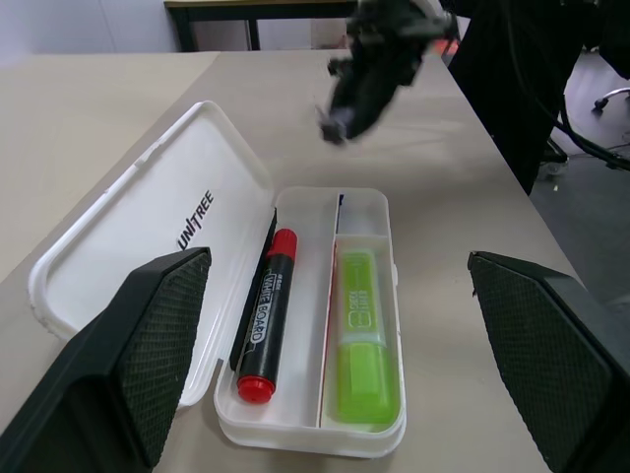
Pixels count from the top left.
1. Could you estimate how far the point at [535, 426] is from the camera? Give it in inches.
The camera is 2.8 in from the point at [535, 426].
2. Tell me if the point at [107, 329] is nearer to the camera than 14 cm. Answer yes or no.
Yes.
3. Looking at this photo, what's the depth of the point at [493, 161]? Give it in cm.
The point at [493, 161] sits about 34.4 cm away.
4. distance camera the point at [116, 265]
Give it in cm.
Its depth is about 15.0 cm.
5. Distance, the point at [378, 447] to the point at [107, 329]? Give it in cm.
Straight line: 13.0 cm.
